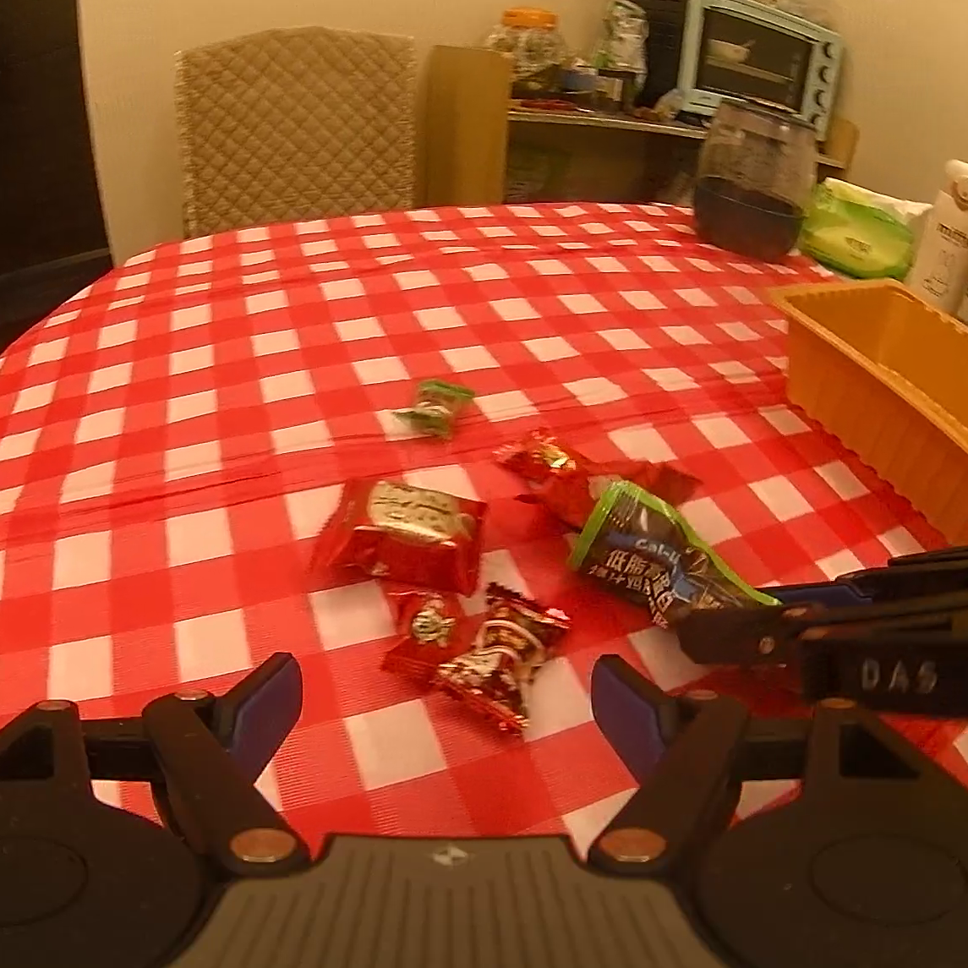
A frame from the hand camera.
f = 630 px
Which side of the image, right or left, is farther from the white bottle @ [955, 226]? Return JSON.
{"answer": "left"}
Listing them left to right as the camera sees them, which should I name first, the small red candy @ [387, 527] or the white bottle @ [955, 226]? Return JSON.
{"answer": "the small red candy"}
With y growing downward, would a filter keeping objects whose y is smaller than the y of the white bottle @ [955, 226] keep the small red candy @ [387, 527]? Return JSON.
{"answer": "no"}
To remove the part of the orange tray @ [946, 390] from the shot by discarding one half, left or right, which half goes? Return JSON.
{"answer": "right"}
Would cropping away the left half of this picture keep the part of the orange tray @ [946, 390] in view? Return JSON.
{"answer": "yes"}
